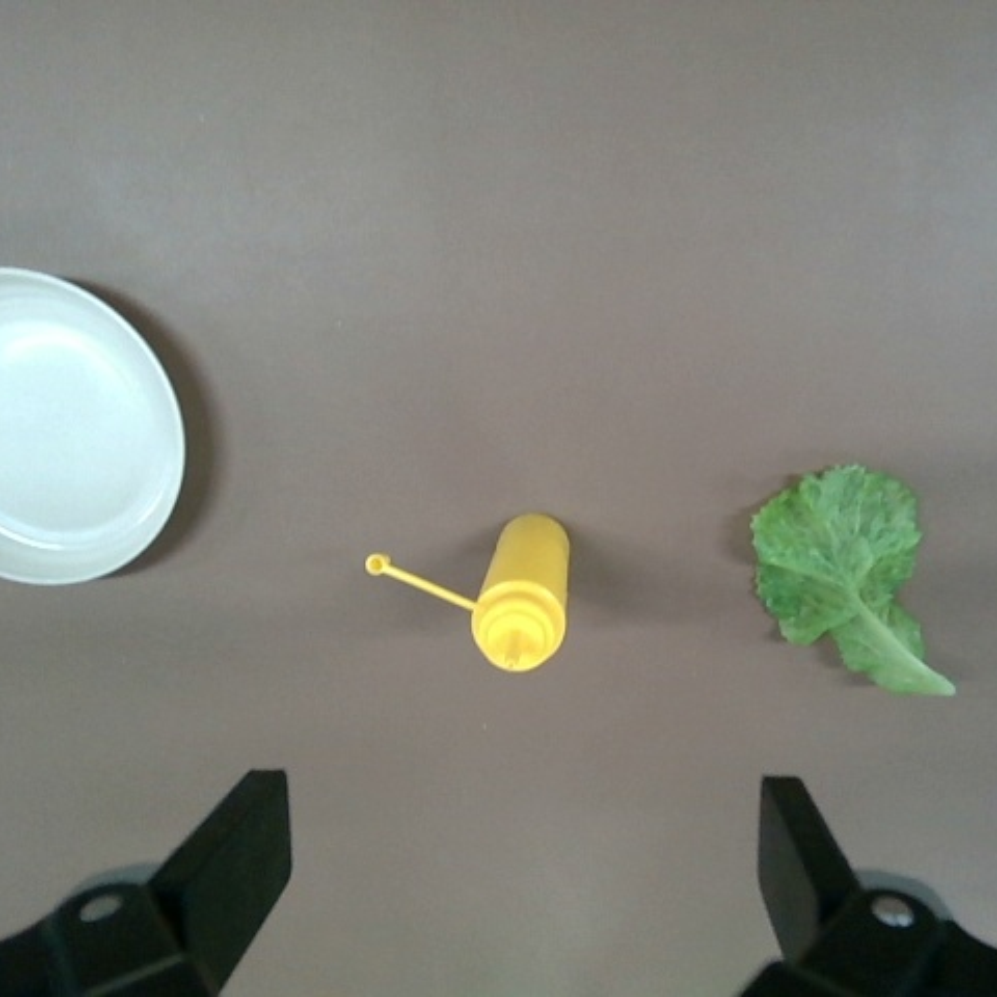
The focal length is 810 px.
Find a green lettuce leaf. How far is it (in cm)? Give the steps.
Location: (836, 534)
Edges: (821, 472), (862, 672)
Span in the image = sqrt((862 - 821)^2 + (672 - 472)^2) = 204 px
Actual span: about 13.6 cm
Distance = focal length * actual span / span in the image = 810 * 13.6 / 204 = 54.0 cm
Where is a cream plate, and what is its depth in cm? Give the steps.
Location: (50, 451)
Edges: (49, 277), (49, 582)
Span in the image = 582 - 277 = 305 px
Actual span: about 19.7 cm
Distance = focal length * actual span / span in the image = 810 * 19.7 / 305 = 52.3 cm
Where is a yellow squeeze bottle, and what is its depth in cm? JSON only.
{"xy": [518, 622], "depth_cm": 39.0}
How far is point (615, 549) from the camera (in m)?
0.538
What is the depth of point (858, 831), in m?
0.589
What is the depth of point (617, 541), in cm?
53.7
